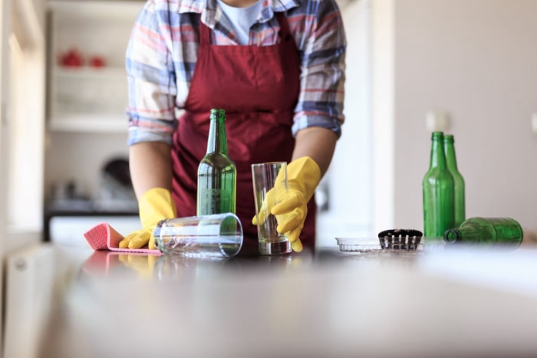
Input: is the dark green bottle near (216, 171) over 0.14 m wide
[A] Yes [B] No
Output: B
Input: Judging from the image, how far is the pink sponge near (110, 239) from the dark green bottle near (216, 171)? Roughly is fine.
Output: 0.2 m
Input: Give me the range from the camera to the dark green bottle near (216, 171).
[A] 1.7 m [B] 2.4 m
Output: A
